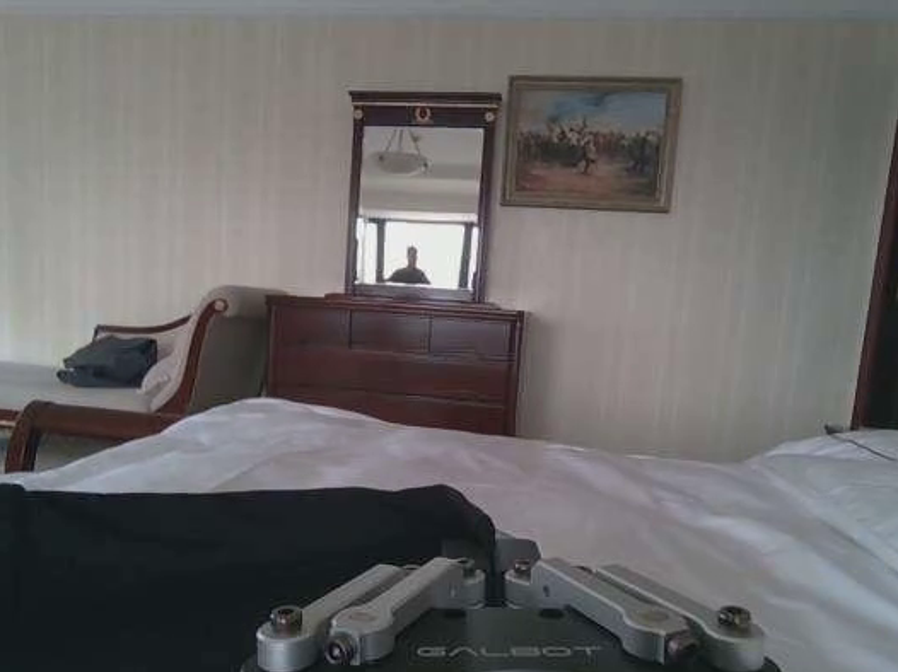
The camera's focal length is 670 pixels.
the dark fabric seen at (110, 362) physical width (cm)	24
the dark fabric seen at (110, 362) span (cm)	42
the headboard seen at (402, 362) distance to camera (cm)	297
